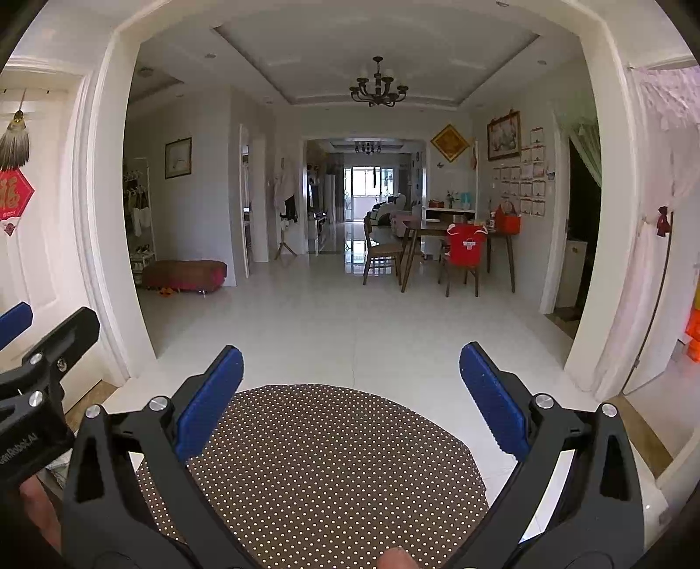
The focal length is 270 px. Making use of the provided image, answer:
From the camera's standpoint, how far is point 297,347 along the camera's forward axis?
2.248m

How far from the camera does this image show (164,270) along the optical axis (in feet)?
10.553

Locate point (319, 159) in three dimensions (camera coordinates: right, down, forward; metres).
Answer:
(-0.689, -2.433, 5.325)

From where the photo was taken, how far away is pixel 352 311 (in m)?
2.919

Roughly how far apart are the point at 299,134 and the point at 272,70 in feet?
5.708

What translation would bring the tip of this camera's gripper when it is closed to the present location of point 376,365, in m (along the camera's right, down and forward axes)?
(0.188, 0.654, 1.878)

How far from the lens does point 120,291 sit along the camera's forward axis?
145.9 centimetres

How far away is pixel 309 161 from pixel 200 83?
2757mm

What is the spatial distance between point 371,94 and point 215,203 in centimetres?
264.1

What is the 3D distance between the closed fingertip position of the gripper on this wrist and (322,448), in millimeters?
403

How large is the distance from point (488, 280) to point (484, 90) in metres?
2.977

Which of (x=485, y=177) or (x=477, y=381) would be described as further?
(x=485, y=177)

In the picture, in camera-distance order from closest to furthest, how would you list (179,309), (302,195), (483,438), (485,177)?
(483,438), (179,309), (485,177), (302,195)

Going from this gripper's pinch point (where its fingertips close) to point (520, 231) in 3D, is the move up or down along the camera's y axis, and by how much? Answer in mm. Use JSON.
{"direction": "up", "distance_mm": 621}

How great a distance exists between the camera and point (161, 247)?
3.526m

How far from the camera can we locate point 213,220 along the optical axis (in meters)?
3.408

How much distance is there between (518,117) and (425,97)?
1.928 metres

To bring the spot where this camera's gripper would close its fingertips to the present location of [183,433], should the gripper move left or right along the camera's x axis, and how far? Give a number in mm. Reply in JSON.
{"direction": "left", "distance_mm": 52}

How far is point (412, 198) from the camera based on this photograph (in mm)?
5338

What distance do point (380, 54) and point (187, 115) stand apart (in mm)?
2950

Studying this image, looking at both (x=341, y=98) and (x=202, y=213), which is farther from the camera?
(x=341, y=98)

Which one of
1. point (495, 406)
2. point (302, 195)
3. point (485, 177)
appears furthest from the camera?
point (302, 195)

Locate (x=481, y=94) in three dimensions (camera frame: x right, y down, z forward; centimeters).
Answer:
(205.3, -287.1, 322.1)

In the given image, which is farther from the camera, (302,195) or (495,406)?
(302,195)

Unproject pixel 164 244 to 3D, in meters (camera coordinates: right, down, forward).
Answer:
(-2.945, -0.490, 3.511)

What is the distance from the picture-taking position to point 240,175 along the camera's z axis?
3.627 meters

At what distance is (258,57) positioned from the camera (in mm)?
2479
